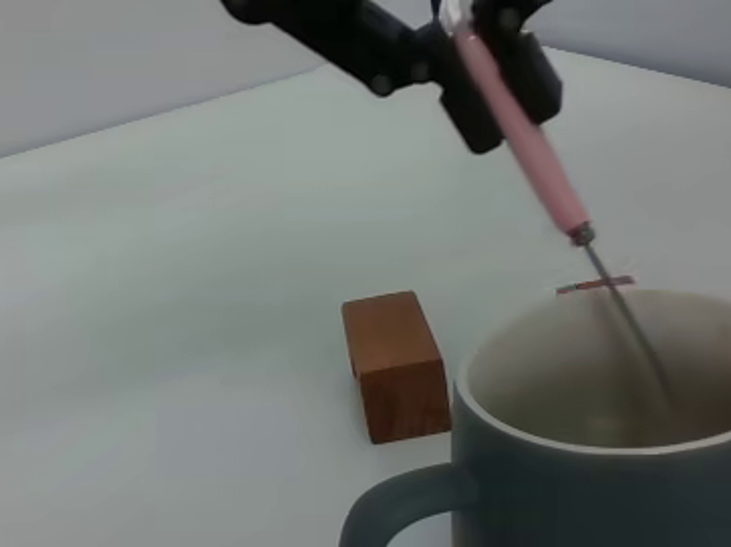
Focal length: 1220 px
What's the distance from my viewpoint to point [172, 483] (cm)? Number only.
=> 42.6
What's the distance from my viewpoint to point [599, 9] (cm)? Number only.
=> 83.9
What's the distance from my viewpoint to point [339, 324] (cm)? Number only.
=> 52.3
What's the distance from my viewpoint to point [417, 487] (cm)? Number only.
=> 29.2
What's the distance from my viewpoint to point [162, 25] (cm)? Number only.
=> 85.8
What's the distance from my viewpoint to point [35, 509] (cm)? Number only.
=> 42.2
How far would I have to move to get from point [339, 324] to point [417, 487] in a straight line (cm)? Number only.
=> 23.4
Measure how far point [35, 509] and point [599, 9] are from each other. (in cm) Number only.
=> 56.3
